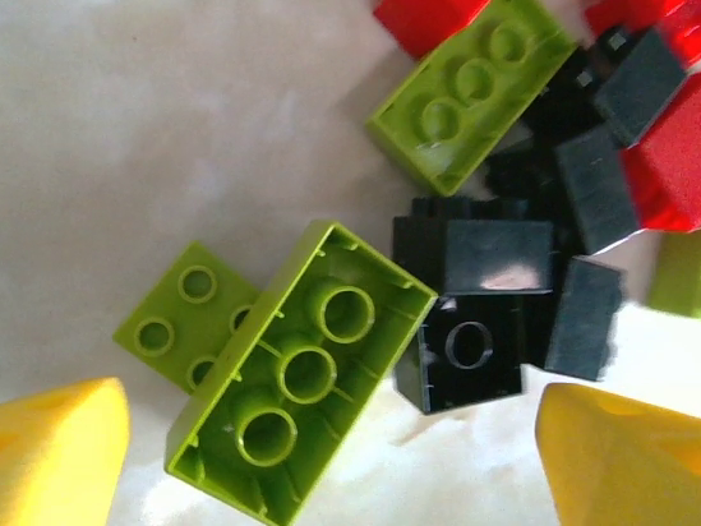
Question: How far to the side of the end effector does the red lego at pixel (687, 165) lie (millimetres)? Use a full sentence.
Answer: For the fingers to line up with the red lego at pixel (687, 165), the hand should shift 101 millimetres to the right.

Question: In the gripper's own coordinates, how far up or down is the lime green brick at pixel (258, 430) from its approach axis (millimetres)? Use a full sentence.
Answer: The gripper's vertical error to the lime green brick at pixel (258, 430), expressed in its own frame, is 22 millimetres down.

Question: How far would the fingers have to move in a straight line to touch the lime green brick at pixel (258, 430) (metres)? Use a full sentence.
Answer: Right now, the lime green brick at pixel (258, 430) is 0.031 metres from the gripper tips.

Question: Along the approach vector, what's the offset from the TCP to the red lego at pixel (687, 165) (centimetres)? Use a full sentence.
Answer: The fingertips would draw even with the red lego at pixel (687, 165) after a forward move of 6.6 centimetres.

